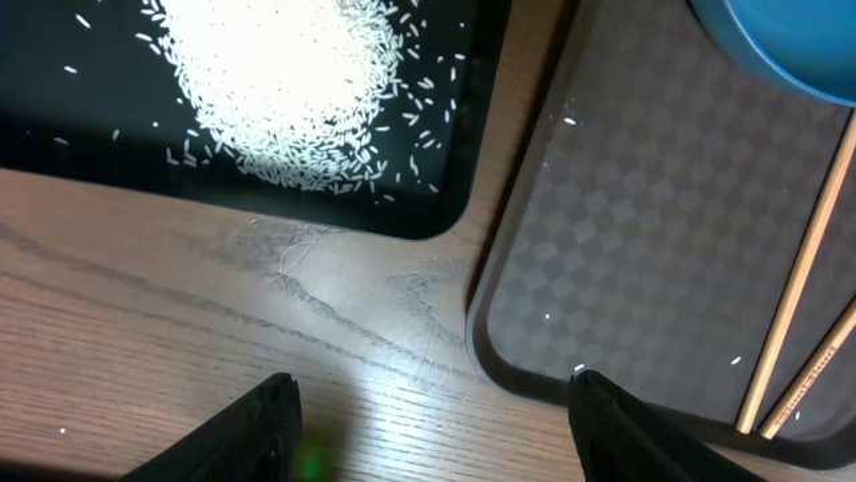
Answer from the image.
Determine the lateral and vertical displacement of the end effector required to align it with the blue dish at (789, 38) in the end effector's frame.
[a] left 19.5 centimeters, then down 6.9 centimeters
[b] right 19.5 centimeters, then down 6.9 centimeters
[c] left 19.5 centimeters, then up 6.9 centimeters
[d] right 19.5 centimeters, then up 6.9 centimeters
[d] right 19.5 centimeters, then up 6.9 centimeters
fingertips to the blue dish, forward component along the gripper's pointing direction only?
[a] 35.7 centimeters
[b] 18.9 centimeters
[b] 18.9 centimeters
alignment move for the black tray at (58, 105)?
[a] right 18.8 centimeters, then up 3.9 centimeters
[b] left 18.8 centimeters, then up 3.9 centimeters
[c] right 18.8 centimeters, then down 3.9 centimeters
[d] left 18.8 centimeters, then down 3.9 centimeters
[b] left 18.8 centimeters, then up 3.9 centimeters
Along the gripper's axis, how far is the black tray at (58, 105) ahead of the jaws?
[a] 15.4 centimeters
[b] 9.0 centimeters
[a] 15.4 centimeters
